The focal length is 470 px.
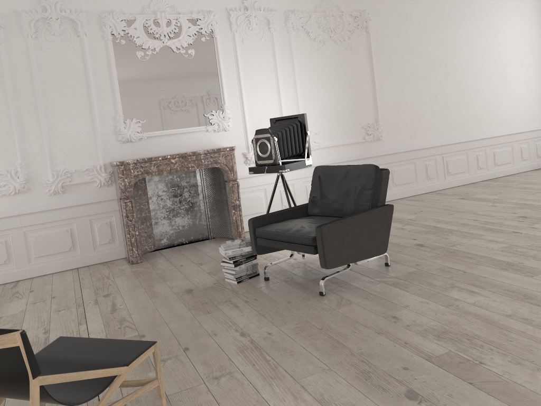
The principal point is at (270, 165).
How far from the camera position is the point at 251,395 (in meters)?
2.47

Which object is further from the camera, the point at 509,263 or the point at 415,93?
the point at 415,93

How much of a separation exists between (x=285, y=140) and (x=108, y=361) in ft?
10.4

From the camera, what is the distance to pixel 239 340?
3149 mm

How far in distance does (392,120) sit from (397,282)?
4299 millimetres

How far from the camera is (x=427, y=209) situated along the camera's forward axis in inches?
263

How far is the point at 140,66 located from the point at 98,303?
308 cm

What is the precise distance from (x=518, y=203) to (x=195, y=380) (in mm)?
5260

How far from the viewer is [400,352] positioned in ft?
8.92

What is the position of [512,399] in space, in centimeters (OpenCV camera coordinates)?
(112, 108, 216)

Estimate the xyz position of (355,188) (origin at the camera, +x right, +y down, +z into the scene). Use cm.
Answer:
(78, 21, 429)

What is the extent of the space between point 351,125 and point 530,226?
10.0 feet

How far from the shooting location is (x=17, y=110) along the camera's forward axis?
17.9 ft

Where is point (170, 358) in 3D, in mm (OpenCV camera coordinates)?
(-647, 1244, 3018)

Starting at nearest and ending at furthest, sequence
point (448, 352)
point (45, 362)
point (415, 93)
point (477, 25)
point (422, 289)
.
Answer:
point (45, 362)
point (448, 352)
point (422, 289)
point (415, 93)
point (477, 25)

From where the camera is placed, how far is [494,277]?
373cm

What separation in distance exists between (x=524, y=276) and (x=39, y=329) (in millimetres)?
3917

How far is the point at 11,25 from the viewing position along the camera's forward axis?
5425mm

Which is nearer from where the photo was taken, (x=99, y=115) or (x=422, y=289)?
(x=422, y=289)

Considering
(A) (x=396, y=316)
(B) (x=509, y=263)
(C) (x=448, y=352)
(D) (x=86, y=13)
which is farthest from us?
(D) (x=86, y=13)

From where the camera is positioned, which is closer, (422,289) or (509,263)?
(422,289)

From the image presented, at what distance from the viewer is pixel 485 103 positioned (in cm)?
856

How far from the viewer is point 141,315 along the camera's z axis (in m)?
3.84
